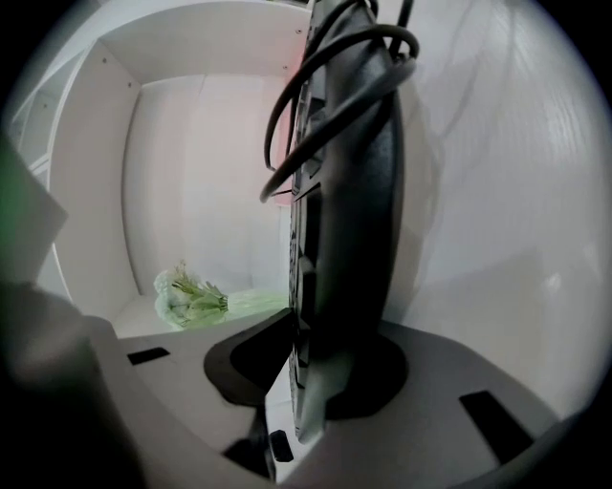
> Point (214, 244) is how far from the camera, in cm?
around 36.7 centimeters
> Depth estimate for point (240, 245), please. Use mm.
around 387 millimeters
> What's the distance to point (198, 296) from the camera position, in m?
around 0.227 meters
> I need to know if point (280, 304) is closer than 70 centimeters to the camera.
yes
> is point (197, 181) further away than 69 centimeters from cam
no
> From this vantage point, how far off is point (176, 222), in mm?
around 315 millimeters
